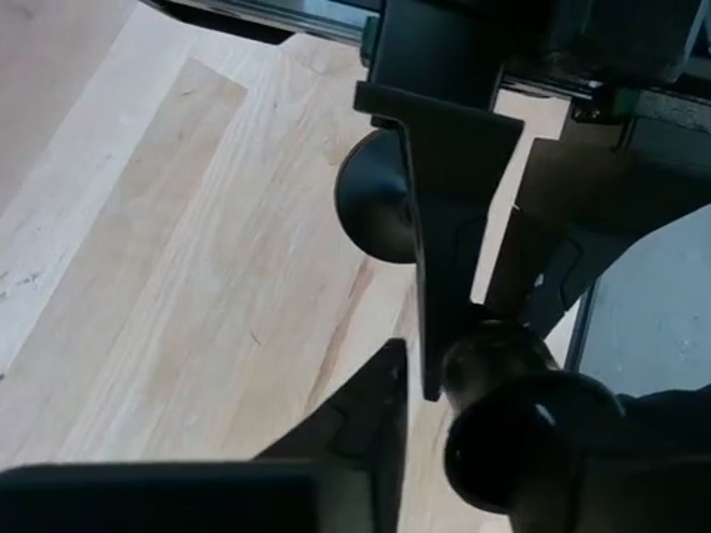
Query: Find the depth of the point at x=331, y=199. Round it.
Result: 0.40m.
Query: Going by depth from the camera, is the point at x=31, y=129 the nearer one relative to the point at x=451, y=253? True or false?
Result: False.
Query: Does the point at x=696, y=467 or the point at x=22, y=138 sit farther from the camera?
Result: The point at x=22, y=138.
Query: How far is the point at x=345, y=397 from where the picture was taken? Round it.
Result: 0.08m.
